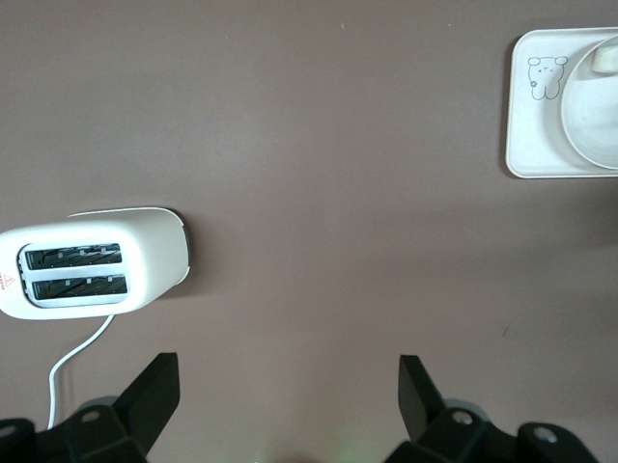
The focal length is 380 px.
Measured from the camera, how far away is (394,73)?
0.587 metres

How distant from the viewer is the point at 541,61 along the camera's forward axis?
1.883 ft

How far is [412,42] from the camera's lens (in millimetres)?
579

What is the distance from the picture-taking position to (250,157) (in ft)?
2.014

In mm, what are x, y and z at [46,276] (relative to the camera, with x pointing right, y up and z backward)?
(-354, -54, -495)

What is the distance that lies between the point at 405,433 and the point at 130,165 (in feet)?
2.230

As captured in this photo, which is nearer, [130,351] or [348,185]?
[348,185]

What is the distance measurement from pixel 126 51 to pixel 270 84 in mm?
237

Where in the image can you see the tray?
[527,135]

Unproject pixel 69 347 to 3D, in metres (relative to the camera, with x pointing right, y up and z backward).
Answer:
(-0.442, -0.204, -0.675)

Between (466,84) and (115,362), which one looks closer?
(466,84)

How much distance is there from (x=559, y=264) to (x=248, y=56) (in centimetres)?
61.8

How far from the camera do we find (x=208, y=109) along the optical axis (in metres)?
0.603

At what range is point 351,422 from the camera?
2.248 feet

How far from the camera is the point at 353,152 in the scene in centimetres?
60.8

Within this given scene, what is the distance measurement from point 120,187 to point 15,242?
183 mm

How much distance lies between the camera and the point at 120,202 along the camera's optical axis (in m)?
0.631

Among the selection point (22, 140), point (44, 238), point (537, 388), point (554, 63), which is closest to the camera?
point (44, 238)
